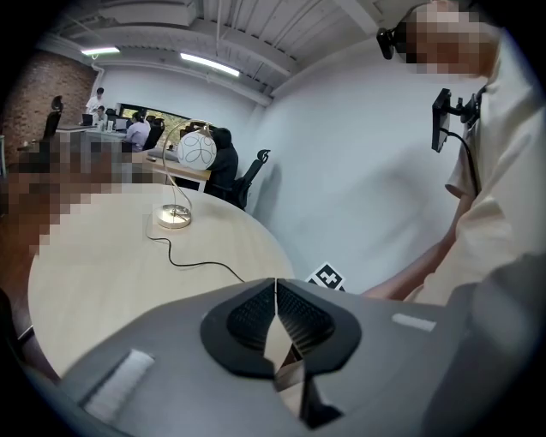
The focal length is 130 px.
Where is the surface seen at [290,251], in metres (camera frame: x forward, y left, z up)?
(1.031, -0.139, -0.269)

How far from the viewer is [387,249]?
0.460 metres

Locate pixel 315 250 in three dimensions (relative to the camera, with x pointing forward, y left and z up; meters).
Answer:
(0.814, -0.280, -0.212)

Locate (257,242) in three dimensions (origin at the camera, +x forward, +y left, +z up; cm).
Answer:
(60.4, 7.3, -11.2)

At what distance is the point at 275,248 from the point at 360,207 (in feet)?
1.629

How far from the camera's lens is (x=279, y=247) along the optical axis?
2.109 ft

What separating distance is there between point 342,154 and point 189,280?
1033 mm

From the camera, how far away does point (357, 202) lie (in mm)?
632

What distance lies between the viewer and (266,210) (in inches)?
60.18

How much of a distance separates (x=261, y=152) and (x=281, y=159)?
11.64 inches

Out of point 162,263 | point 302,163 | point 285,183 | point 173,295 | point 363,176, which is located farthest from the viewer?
point 285,183

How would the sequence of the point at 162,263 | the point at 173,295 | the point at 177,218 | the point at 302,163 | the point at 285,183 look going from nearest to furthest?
1. the point at 173,295
2. the point at 162,263
3. the point at 177,218
4. the point at 302,163
5. the point at 285,183

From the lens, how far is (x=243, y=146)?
3024 mm

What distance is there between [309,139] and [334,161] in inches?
17.56

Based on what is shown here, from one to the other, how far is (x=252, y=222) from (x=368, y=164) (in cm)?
74.6

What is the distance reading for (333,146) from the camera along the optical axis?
83.7 cm

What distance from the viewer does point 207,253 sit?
417mm

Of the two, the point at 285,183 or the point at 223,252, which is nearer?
the point at 223,252

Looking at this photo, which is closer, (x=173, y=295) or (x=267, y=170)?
(x=173, y=295)

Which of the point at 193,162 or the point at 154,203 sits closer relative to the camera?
the point at 193,162

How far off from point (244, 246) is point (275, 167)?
127.2 cm

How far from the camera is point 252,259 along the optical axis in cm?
49.1

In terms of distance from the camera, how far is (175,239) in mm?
392
